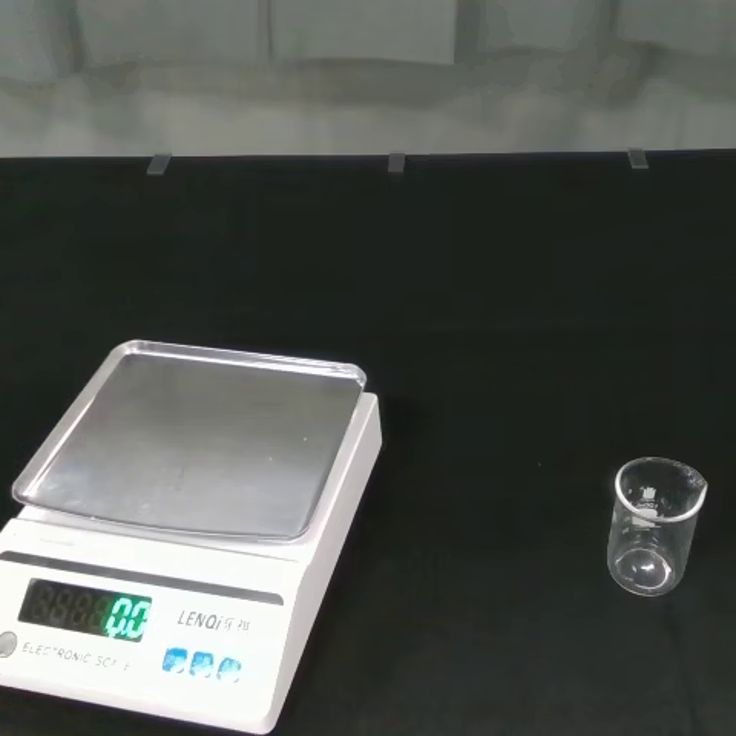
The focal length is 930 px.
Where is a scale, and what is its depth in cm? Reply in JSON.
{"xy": [158, 574], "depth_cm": 54.4}
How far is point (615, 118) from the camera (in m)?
1.43
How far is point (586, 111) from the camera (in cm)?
141.1
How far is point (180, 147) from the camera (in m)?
1.37
